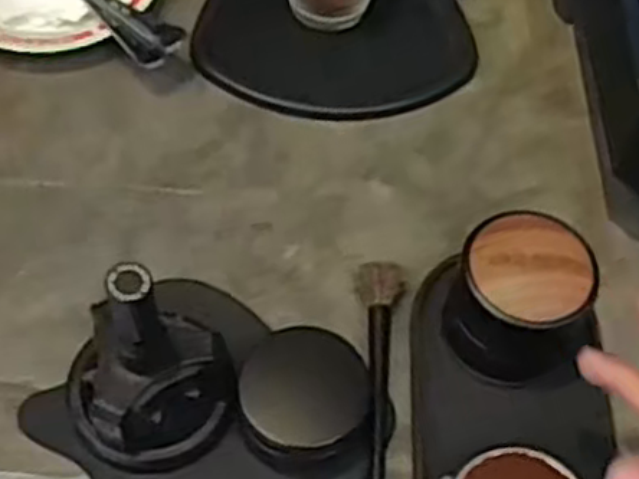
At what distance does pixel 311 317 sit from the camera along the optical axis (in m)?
0.517

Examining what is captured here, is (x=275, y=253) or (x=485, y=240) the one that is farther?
(x=275, y=253)

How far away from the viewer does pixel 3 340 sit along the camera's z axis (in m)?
0.500

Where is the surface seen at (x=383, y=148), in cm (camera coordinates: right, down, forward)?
(3.8, -5.4, 58.4)

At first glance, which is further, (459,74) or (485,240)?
(459,74)

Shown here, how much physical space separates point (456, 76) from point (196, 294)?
0.224 metres

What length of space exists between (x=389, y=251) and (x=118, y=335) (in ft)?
0.560

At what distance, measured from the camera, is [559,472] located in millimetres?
446

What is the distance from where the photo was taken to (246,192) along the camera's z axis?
1.861 ft

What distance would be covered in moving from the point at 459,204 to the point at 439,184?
0.71 inches

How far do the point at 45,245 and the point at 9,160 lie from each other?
0.059 m

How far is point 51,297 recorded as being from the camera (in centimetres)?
51.4

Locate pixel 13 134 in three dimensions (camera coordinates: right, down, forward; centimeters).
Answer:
(-17.4, -6.0, 56.2)

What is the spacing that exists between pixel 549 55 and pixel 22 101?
1.072ft

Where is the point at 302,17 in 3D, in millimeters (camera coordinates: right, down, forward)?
(-10, -141, 630)

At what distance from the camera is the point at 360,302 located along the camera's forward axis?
52.5 centimetres

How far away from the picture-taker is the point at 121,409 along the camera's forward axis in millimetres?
430

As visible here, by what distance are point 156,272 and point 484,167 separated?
0.666 ft

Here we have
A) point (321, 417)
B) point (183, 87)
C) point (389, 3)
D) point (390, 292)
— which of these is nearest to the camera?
point (321, 417)

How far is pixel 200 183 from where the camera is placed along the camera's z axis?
22.42 inches

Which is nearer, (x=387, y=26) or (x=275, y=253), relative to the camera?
(x=275, y=253)

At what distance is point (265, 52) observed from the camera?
646 mm

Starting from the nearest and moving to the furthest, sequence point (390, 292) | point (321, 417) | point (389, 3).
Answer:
point (321, 417), point (390, 292), point (389, 3)
